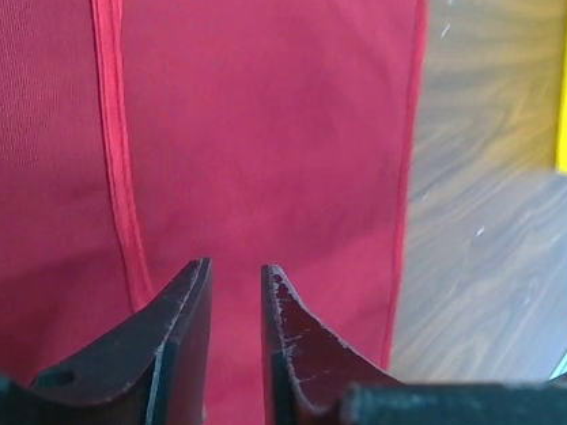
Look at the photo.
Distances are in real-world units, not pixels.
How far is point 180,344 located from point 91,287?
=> 8.4 centimeters.
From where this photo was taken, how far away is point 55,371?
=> 7.5 centimeters.
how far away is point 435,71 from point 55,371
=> 28.0 centimeters.
